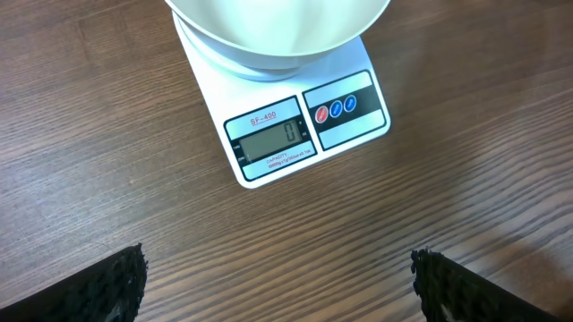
What's the biggest dimension of the display (meters)? Just the number.
Answer:
0.050
Planning a pinch grasp on the display: how wide is it (meters)? Just the number.
Answer:
0.019
